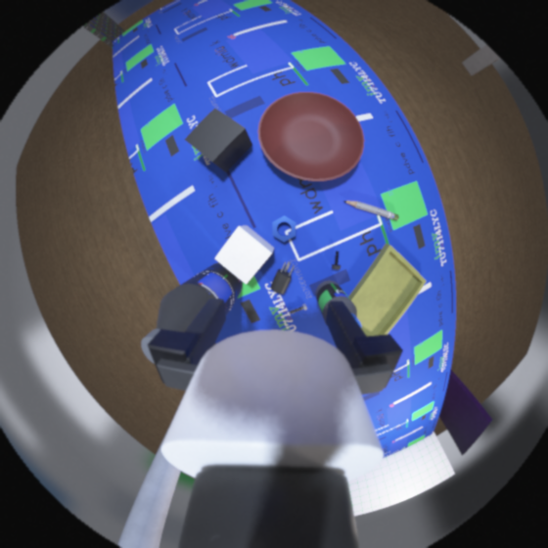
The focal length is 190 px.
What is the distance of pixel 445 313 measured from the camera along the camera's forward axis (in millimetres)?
301

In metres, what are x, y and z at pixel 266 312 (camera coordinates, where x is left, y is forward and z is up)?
(0.012, 0.318, -0.064)

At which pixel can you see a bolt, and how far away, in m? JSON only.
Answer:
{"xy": [298, 309], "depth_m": 0.306}

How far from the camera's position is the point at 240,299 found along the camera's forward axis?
1.034 feet

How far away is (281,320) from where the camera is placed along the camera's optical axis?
0.320m

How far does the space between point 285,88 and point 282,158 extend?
5.68 inches

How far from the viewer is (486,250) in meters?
1.007

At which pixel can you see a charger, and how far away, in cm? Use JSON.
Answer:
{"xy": [282, 279], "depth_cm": 27.2}

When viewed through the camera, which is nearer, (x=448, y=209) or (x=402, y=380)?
(x=402, y=380)

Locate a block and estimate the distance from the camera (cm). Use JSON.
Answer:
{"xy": [244, 252], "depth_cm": 24.0}

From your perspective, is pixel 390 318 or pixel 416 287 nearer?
pixel 416 287

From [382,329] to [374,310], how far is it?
4.7 cm

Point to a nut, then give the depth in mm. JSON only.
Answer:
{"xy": [279, 236], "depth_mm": 268}

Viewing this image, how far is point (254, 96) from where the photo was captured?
0.737 ft

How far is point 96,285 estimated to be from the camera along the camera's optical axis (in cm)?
131.7

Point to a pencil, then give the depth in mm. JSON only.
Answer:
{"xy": [374, 209], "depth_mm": 255}

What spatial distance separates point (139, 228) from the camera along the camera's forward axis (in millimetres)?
1156

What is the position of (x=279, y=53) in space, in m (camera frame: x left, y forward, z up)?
(-0.010, 0.191, 0.408)

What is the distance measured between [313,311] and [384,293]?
127 millimetres

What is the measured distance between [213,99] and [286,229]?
26.9 cm

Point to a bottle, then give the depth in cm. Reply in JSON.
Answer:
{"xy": [194, 299], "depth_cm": 16.9}

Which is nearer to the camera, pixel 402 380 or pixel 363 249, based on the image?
pixel 363 249

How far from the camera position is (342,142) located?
0.233 meters
